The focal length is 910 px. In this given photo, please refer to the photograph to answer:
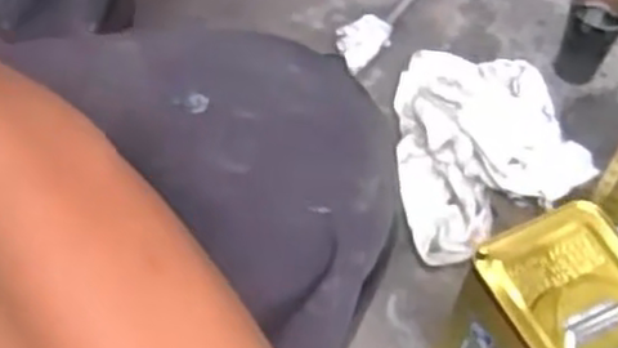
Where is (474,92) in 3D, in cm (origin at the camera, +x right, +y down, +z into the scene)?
(17.5, -8.6, 94.8)

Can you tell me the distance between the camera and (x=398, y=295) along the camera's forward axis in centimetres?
81.3

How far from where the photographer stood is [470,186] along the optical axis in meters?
0.88

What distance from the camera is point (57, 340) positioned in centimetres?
25.6

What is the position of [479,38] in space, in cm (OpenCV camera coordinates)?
(19.8, -15.7, 104.4)

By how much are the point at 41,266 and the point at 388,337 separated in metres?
0.57

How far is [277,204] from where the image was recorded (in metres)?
0.32

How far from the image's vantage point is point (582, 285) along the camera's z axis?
567mm

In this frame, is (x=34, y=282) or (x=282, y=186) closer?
(x=34, y=282)

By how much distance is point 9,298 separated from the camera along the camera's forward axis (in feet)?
0.85

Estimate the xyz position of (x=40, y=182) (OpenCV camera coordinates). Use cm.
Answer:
(-7.5, 0.2, 25.7)

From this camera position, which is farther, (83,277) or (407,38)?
(407,38)

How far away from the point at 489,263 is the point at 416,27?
52.9cm

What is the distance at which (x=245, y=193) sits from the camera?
32.4 cm

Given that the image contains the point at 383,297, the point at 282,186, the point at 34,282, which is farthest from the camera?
the point at 383,297

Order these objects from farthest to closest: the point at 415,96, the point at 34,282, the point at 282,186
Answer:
the point at 415,96 → the point at 282,186 → the point at 34,282

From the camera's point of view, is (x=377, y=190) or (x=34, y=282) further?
(x=377, y=190)

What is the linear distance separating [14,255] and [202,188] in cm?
8.5

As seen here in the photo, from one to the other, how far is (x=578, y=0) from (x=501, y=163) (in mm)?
220

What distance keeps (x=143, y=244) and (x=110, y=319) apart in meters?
0.02

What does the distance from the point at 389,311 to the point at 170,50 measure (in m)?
0.50

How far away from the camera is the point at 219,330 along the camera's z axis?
0.873 feet

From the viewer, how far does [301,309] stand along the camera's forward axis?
1.107ft
